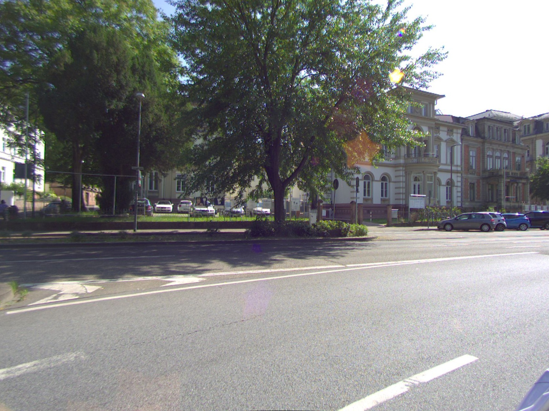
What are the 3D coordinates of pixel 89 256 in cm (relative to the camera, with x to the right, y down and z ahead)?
(-539, 142, 1012)

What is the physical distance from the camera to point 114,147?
2132 centimetres

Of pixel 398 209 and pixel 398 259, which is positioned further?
pixel 398 209

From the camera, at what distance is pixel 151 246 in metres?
12.6

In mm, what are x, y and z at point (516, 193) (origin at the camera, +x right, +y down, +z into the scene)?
(34399, -1629, 47435)

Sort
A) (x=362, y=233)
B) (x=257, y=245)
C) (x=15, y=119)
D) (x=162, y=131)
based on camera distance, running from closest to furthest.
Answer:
1. (x=257, y=245)
2. (x=362, y=233)
3. (x=162, y=131)
4. (x=15, y=119)

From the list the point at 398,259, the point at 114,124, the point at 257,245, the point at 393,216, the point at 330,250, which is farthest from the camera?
the point at 393,216

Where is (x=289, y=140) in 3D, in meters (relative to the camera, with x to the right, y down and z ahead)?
(0.78, -3.34, 18.12)

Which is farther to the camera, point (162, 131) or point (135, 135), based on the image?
point (162, 131)

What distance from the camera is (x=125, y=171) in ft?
76.7

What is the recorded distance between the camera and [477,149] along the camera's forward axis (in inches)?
1725

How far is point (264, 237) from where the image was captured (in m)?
15.7

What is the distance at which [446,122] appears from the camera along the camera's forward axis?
4050 cm

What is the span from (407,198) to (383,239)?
22593 millimetres

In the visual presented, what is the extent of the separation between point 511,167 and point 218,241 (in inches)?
1907

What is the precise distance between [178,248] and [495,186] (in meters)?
46.9

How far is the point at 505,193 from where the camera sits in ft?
138

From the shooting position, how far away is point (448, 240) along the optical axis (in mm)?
16151

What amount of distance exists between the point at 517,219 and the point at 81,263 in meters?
32.5

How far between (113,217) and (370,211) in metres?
25.0

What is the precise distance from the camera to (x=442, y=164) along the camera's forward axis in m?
41.0

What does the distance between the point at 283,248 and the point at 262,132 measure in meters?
6.31

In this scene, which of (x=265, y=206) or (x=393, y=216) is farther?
(x=393, y=216)
